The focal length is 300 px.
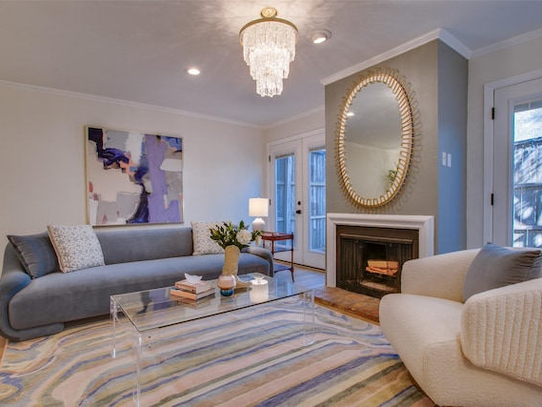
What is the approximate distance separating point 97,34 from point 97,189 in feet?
6.44

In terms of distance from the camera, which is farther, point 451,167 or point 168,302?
point 451,167

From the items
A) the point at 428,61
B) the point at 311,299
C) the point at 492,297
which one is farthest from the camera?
the point at 428,61

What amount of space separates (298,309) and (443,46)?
2.61 meters

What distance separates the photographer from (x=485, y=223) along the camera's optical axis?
111 inches

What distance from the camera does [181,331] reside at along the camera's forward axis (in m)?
2.38

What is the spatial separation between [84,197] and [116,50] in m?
1.90

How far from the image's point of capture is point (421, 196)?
2649 mm

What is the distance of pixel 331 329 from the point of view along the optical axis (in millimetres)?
2424

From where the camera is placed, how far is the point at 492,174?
280cm

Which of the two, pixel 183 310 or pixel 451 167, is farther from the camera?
pixel 451 167

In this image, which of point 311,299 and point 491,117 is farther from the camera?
point 491,117

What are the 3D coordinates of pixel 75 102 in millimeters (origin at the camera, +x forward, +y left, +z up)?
(3631, 2385, 1231)

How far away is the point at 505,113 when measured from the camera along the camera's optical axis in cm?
274

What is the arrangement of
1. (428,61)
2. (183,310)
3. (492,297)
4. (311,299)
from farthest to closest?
(428,61) > (311,299) > (183,310) > (492,297)

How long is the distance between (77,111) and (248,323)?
10.6ft

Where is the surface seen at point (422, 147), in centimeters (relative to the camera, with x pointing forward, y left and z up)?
(264, -129, 48)

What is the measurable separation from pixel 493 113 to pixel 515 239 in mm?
1130

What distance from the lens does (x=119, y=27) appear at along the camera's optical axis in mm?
2282

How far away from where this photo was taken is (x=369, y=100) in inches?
119

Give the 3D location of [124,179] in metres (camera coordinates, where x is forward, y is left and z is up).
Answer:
(3.90, 1.92, 0.31)

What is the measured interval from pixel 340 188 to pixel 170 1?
2248 millimetres

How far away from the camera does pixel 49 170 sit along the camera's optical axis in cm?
347
